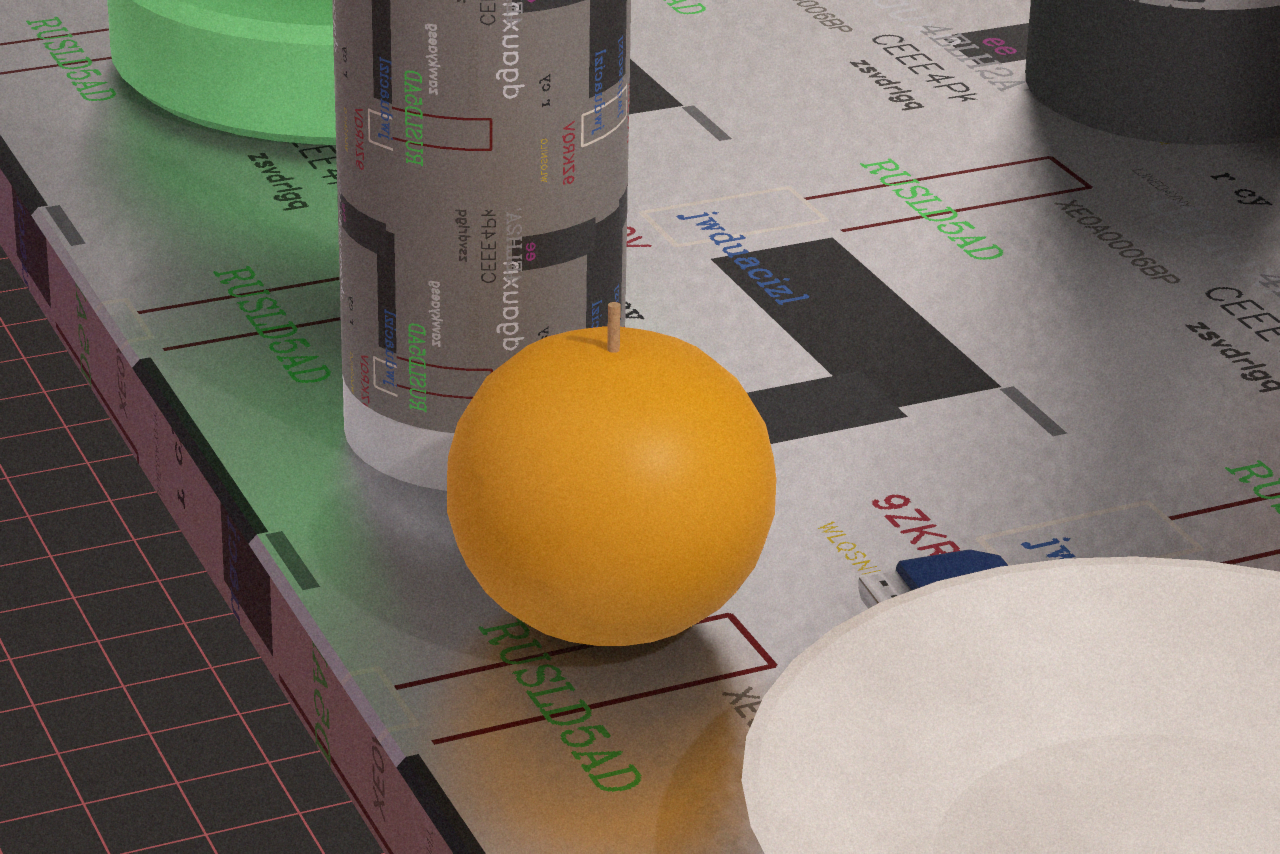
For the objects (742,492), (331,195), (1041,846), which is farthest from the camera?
(331,195)

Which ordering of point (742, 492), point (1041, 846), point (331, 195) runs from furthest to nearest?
point (331, 195)
point (742, 492)
point (1041, 846)

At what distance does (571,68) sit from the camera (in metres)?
0.71

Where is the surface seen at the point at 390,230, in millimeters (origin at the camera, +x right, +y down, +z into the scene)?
(-54, -43, 732)

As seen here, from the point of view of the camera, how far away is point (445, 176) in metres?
0.72

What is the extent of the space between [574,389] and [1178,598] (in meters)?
0.13

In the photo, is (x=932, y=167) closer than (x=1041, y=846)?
No

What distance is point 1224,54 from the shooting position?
0.92m

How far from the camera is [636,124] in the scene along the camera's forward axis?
3.089 ft

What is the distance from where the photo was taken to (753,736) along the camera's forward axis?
0.63 meters

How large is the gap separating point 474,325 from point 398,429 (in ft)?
0.11

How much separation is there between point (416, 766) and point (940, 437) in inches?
7.06

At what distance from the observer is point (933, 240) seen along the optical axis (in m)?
0.88

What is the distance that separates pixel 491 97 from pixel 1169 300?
219 millimetres

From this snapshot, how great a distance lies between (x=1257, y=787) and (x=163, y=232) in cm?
35.0

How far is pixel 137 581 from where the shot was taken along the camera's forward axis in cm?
208.2

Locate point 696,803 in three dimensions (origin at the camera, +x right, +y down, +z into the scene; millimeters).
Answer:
(11, 73, 652)

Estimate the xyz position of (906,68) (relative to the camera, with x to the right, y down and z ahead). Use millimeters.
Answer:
(78, -104, 981)

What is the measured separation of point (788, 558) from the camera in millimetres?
734

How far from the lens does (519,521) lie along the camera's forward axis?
66.9 cm

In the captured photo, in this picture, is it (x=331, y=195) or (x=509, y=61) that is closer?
(x=509, y=61)

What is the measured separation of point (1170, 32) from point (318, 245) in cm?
24.2
